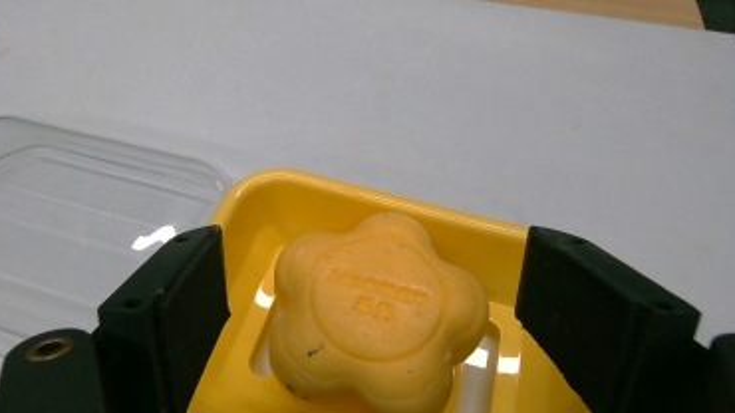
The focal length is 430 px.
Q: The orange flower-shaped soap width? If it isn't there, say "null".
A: 6.0 centimeters
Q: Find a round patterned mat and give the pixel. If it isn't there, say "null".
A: null
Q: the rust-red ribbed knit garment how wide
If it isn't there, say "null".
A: null
